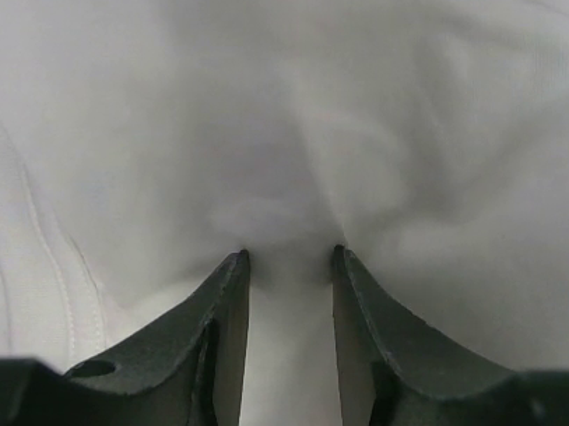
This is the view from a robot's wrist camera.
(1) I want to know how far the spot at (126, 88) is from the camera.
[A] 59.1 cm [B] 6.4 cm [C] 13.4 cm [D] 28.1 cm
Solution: C
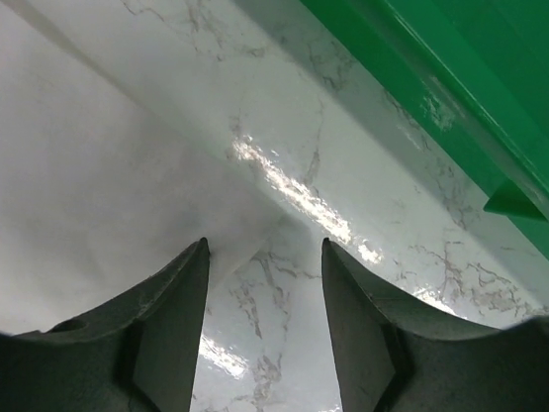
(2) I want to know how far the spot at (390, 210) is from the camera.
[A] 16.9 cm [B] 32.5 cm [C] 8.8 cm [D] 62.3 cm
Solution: A
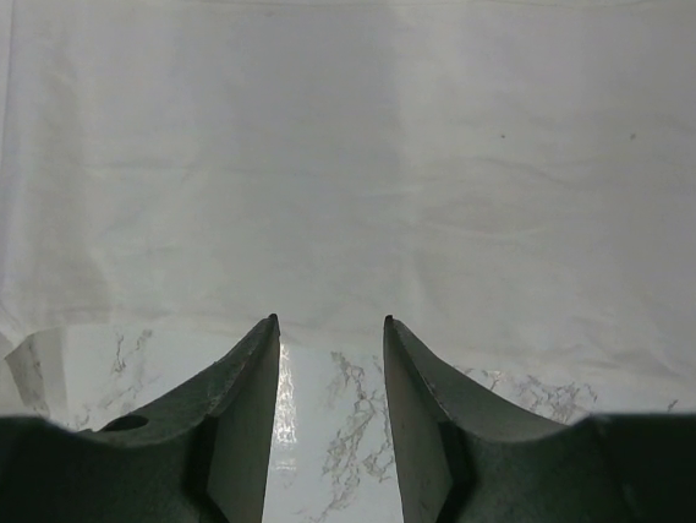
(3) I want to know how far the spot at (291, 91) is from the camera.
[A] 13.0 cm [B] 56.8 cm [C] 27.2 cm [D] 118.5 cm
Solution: C
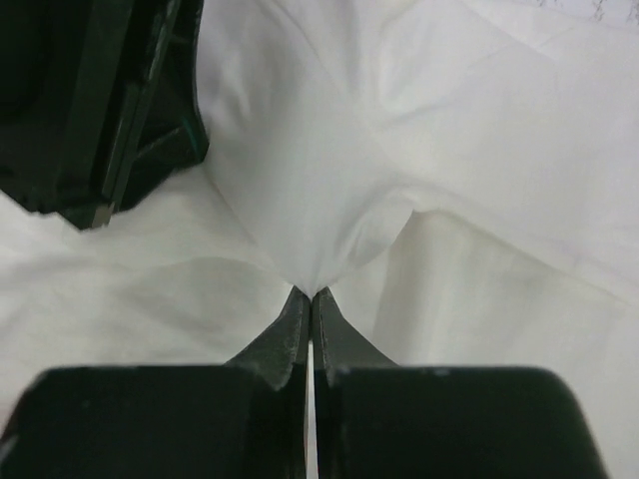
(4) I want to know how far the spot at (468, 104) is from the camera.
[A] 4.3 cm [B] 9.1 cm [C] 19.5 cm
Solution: C
